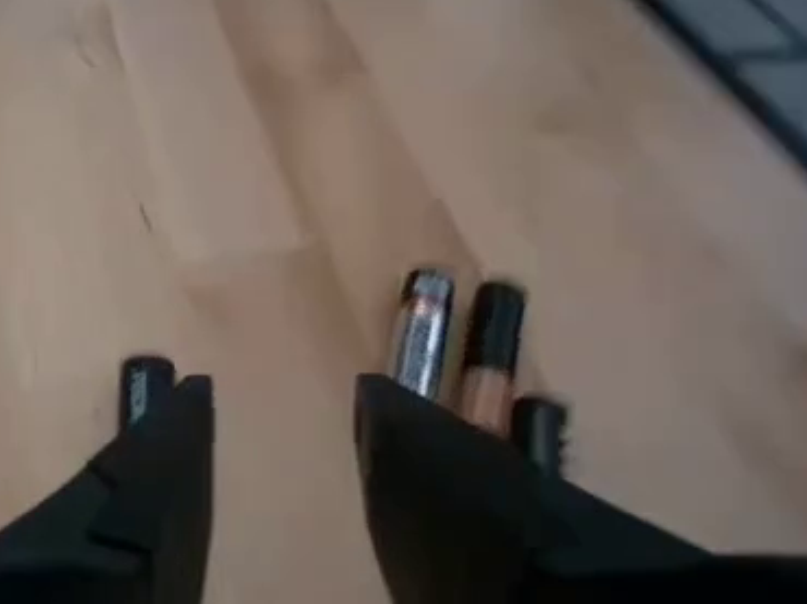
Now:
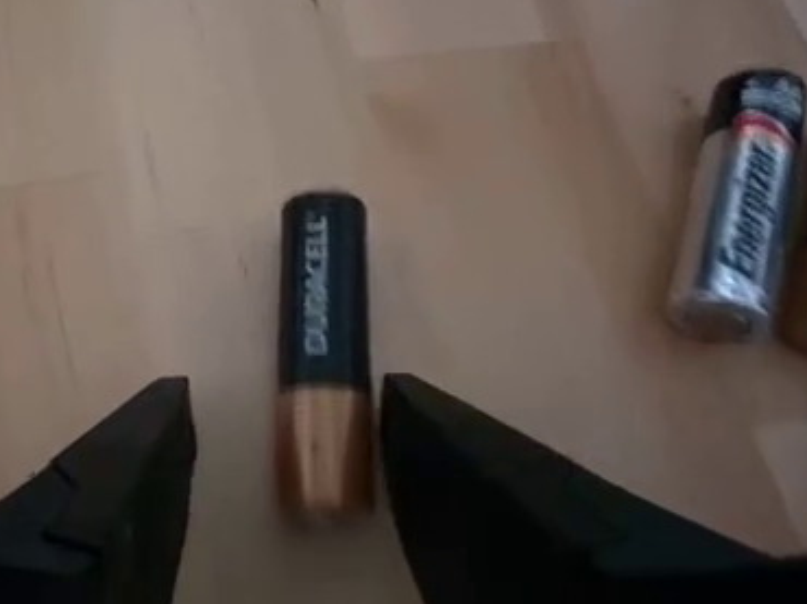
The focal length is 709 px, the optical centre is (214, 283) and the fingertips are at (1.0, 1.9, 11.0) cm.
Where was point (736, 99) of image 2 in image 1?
[410, 289]
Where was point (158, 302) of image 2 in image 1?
[35, 435]
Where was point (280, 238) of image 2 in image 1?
[118, 387]
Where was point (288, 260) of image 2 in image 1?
[122, 401]
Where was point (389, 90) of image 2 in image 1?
[200, 283]
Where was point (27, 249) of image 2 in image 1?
out of view
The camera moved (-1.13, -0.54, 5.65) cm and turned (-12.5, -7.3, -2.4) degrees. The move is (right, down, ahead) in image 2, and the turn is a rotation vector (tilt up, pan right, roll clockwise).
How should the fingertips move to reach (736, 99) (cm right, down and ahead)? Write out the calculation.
In image 1: (410, 289)
Lens distortion: small
Corrected for the turn = (410, 289) rotated by (12.5, 7.3, 2.4) degrees = (520, 139)
Disparity in x = 520 − 736 = -216 px
Pixels from centre = 520 − 214 = 306 px
Depth = (focal length × move right − pixels from centre × move ahead) / disparity = (709 × (-1.13) − 306 × 5.65) / (-216) = (-801.17 − 1728.9) / (-216) = -2530.07 / (-216) = 11.7 cm
Right of the camera = (x − centre x) × depth / focal length = (736 − 214) × 11.7 / 709 = 8.6 cm
Down from the camera = (y − centre y) × depth / focal length = (99 − 283) × 11.7 / 709 = -3.0 cm
From the fingertips = (right, down, depth) − fingertips = (8.6, -3.0, 11.7) − (1.0, 1.9, 11.0) = (7.6, -4.9, 0.7) cm
Would the fingertips close on that exact spot? no
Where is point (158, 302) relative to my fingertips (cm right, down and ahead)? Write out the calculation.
In image 1: (35, 435)
Lens distortion: small
Corrected for the turn = (35, 435) rotated by (12.5, 7.3, 2.4) degrees = (129, 271)
Disparity in y = 271 − 302 = -31 px
Pixels from centre = 271 − 283 = -12 px
Depth = (focal length × move down − pixels from centre × move ahead) / disparity = (709 × (-0.54) − (-12) × 5.65) / (-31) = (-382.86 − (-67.8)) / (-31) = -315.06 / (-31) = 10.2 cm
Right of the camera = (x − centre x) × depth / focal length = (158 − 214) × 10.2 / 709 = -0.8 cm
Down from the camera = (y − centre y) × depth / focal length = (302 − 283) × 10.2 / 709 = 0.3 cm
From the fingertips = (right, down, depth) − fingertips = (-0.8, 0.3, 10.2) − (1.0, 1.9, 11.0) = (-1.8, -1.6, -0.8) cm
Would the fingertips close on that exact spot? no
